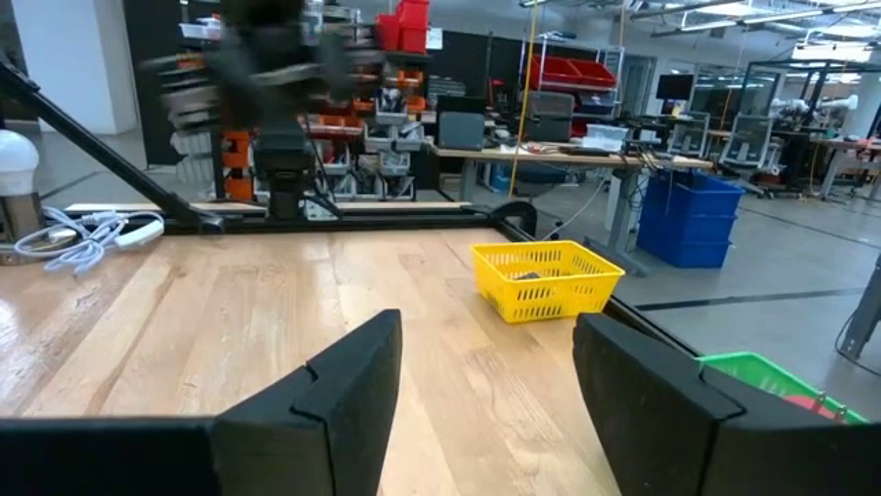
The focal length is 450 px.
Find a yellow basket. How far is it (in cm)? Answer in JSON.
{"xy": [545, 280], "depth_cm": 46.8}
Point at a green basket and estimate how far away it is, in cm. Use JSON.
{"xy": [748, 367], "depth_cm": 34.3}
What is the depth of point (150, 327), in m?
0.426
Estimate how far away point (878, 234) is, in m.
4.272
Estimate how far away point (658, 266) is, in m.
3.082
